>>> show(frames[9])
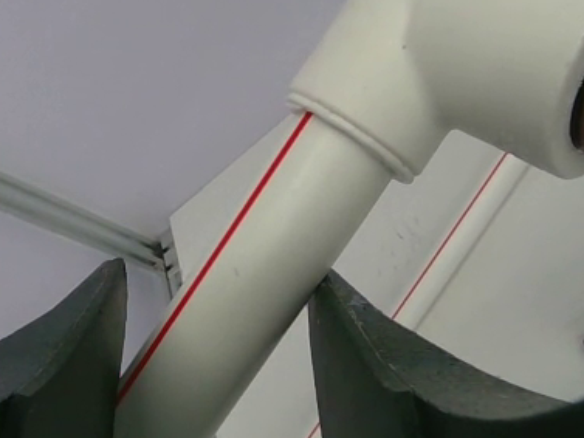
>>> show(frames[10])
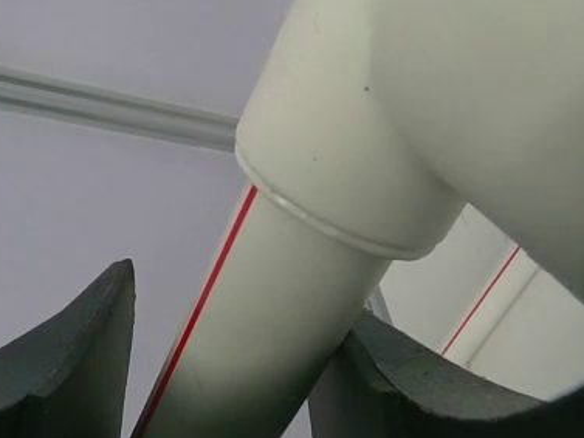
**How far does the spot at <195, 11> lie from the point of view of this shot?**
569mm

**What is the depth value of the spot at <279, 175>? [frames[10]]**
84mm

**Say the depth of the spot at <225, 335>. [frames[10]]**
94mm

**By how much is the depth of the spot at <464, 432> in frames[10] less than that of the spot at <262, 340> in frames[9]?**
77mm

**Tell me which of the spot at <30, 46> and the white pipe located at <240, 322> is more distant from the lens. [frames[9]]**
the spot at <30, 46>

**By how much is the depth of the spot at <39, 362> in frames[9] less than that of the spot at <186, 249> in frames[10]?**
514mm

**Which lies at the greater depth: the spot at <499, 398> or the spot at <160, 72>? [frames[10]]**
the spot at <160, 72>

